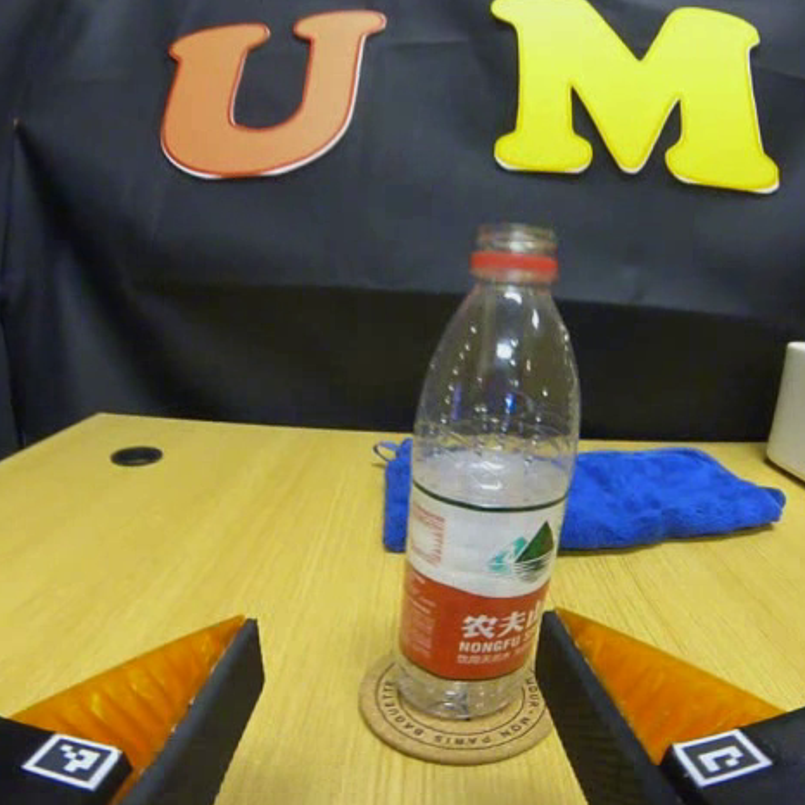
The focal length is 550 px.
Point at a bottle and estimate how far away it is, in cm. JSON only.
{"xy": [501, 389], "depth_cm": 16.1}
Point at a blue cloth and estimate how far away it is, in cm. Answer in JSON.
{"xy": [655, 493], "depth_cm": 37.5}
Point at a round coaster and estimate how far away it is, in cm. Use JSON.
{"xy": [486, 740], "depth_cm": 17.4}
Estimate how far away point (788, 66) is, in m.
0.459
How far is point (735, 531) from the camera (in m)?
0.360
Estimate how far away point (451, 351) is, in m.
0.171
